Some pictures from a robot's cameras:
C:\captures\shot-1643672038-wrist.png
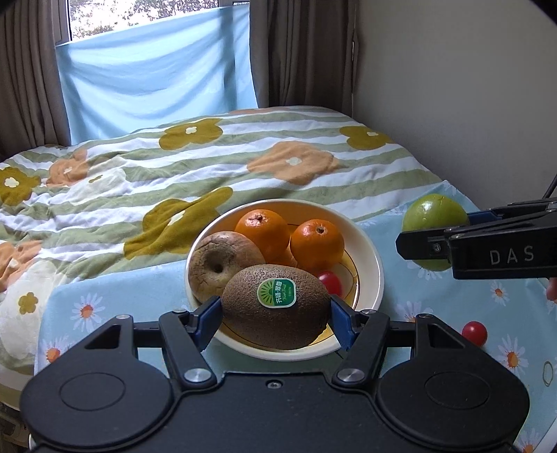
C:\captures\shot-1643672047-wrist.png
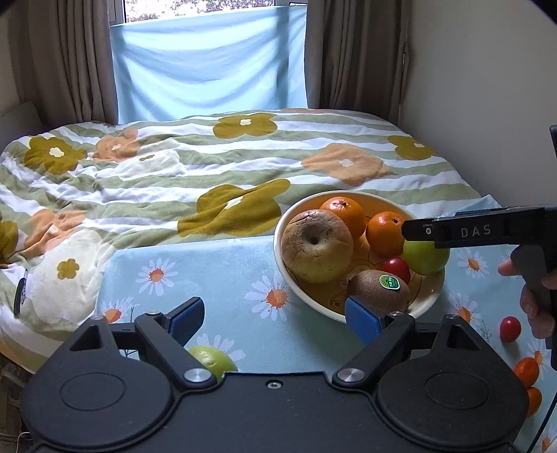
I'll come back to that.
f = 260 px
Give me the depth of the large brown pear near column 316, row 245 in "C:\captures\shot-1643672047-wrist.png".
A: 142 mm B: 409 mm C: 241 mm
C
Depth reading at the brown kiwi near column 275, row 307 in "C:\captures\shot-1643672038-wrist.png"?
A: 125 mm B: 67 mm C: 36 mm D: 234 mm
A
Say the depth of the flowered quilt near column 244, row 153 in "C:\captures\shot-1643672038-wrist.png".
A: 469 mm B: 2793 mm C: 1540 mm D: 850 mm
D
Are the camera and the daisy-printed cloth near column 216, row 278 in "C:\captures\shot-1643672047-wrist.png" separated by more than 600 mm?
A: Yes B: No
B
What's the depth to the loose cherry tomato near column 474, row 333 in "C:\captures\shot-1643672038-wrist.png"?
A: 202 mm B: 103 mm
A
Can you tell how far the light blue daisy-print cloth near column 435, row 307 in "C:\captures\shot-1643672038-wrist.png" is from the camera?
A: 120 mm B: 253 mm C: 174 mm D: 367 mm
B
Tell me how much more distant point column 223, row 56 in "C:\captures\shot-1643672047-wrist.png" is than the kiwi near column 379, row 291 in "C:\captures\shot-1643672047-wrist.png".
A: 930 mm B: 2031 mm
A
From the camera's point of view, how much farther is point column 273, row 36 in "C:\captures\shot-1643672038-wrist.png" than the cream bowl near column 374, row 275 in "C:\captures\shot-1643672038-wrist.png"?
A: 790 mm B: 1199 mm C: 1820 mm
A
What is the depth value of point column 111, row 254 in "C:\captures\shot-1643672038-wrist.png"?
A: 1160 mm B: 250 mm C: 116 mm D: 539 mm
D
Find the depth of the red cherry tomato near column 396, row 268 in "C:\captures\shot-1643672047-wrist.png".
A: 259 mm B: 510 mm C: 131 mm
A
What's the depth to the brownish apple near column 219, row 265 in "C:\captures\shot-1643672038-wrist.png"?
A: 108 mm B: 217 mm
B
